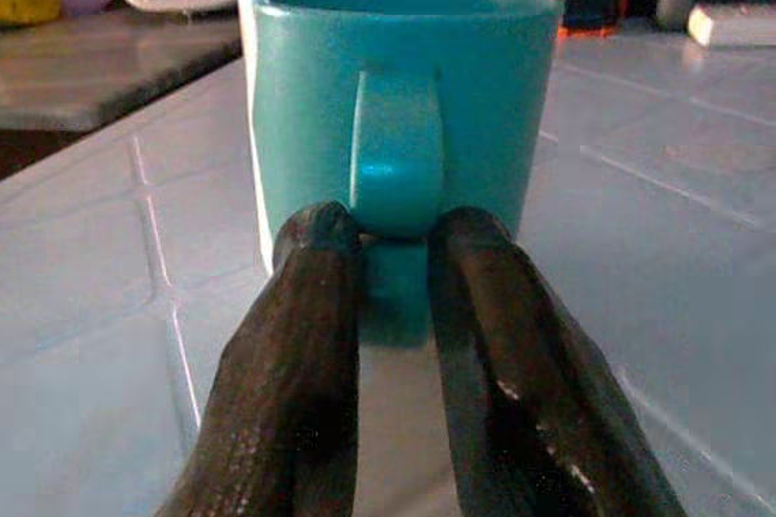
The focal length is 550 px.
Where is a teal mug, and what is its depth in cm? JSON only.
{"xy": [396, 95], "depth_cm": 9.6}
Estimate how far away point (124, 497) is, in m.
0.121
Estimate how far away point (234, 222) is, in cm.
23.6
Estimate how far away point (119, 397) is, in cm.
14.8
